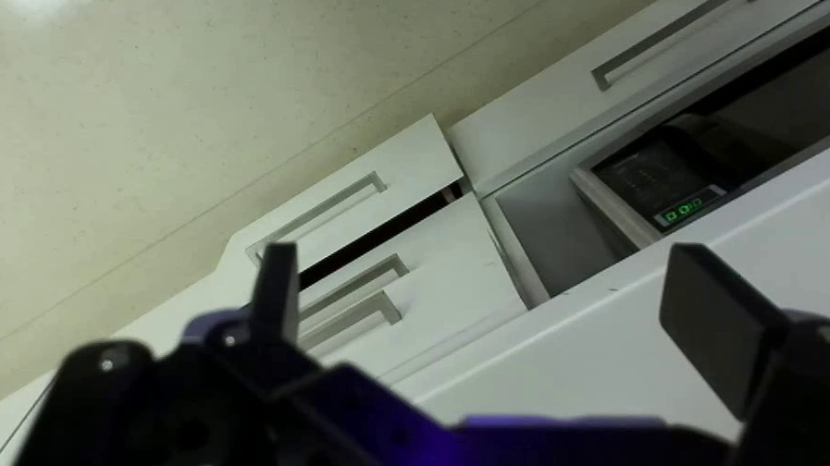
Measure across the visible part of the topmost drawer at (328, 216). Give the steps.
Real size: about 42.9 cm
Endpoints: (231, 276), (447, 144)
Apparent size = sqrt((447 - 231)^2 + (276 - 144)^2) = 253 px
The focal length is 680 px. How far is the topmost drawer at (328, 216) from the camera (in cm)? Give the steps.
Depth = focal length * real size / apparent size = 680 * 42.9 / 253 = 115.3 cm
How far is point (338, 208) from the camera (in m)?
1.130
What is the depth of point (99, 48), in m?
1.440
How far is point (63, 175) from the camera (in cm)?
153.4
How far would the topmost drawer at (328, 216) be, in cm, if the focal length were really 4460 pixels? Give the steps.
Depth = focal length * real size / apparent size = 4460 * 42.9 / 253 = 756.3 cm
